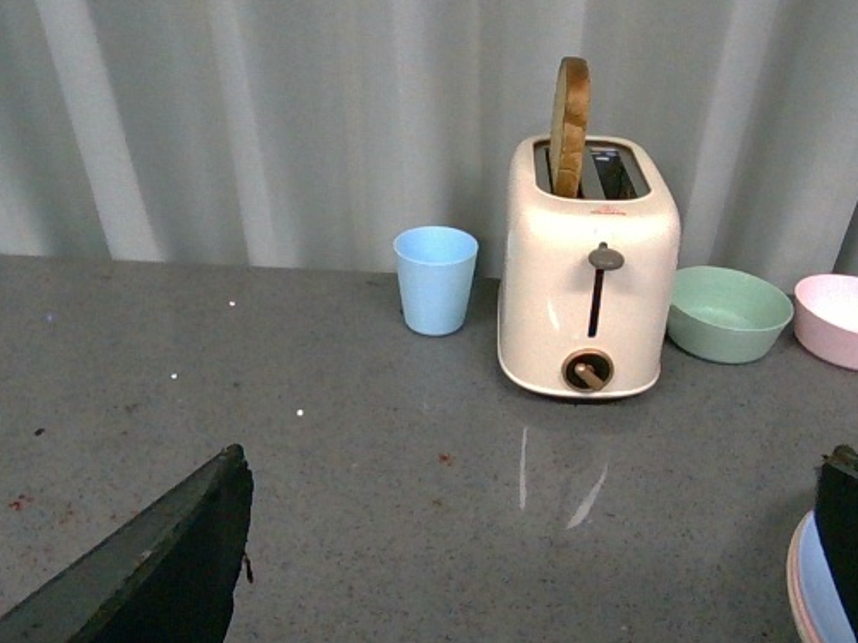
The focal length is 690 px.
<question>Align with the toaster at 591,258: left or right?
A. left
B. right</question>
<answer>B. right</answer>
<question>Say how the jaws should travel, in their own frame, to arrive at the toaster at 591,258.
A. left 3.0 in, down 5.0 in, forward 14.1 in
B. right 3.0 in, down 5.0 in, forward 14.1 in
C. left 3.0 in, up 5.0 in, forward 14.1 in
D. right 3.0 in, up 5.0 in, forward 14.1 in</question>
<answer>B. right 3.0 in, down 5.0 in, forward 14.1 in</answer>
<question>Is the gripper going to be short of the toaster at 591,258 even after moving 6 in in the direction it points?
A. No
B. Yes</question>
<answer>B. Yes</answer>
